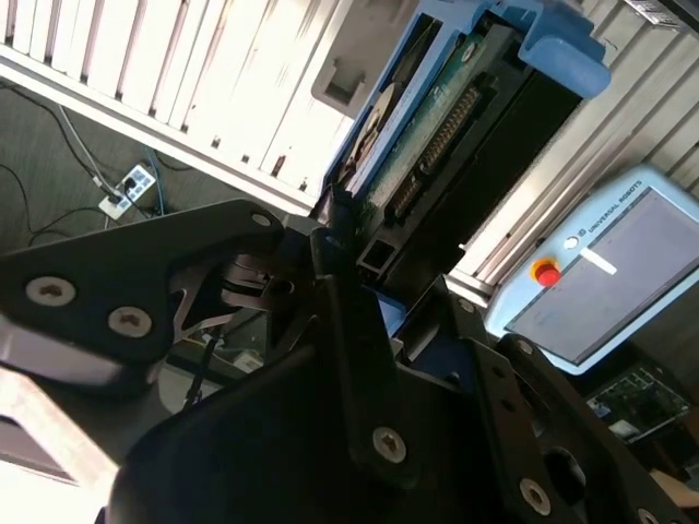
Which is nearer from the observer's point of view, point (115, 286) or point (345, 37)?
point (115, 286)

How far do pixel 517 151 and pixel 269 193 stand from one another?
19.13 inches

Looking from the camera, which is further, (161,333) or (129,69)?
(129,69)

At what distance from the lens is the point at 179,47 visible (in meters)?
0.477

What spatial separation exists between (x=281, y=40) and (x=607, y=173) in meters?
0.432

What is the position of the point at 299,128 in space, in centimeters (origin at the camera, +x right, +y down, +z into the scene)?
(-5.8, -16.0, 52.5)

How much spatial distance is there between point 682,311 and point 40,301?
2.171 metres

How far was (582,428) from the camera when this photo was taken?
9.5 centimetres

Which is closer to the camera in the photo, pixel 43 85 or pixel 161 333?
pixel 161 333

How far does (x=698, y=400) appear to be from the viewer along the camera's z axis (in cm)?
194.9

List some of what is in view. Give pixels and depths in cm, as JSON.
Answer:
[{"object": "disk", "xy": [438, 120], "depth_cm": 11.3}]

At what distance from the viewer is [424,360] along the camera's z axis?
119mm

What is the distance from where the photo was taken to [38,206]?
4.933ft

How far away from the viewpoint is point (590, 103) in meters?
0.502

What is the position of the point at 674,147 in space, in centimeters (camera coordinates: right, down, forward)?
(40.5, -13.9, 53.1)

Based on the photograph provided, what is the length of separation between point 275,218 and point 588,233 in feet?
1.790

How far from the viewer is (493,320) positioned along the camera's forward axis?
626 millimetres

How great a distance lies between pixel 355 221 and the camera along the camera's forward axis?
0.465 feet
